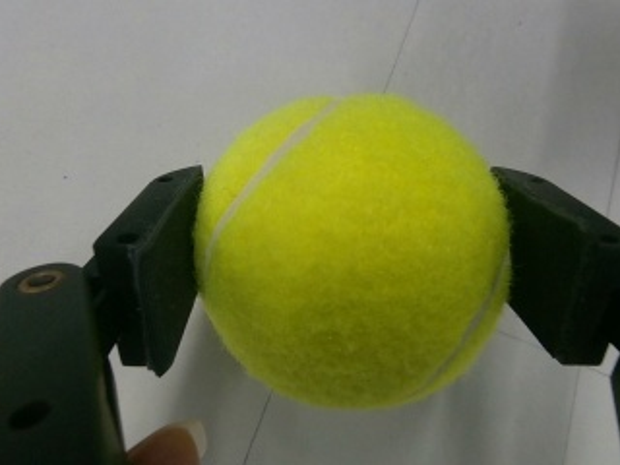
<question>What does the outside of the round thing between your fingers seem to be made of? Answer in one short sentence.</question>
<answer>It seems to be covered in fuzzy felt.</answer>
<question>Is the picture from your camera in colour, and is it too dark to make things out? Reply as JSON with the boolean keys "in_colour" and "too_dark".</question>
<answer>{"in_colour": true, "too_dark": false}</answer>
<question>How far away from the viewer does the surface at x=39, y=278 sit? Answer in cm.</question>
<answer>That's 7.2 centimeters.</answer>
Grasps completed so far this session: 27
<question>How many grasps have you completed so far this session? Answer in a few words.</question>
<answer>27 grasps</answer>
<question>How far does the camera sit from the surface at x=417, y=268? Answer in cm.</question>
<answer>It's about 6.9 centimeters away.</answer>
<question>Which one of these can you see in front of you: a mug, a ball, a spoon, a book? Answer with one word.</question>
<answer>Ball</answer>
<question>Camera-wise, the surface at x=214, y=76 or the yellow tennis ball at x=351, y=248, which is closer?</question>
<answer>The yellow tennis ball at x=351, y=248 sits closer.</answer>
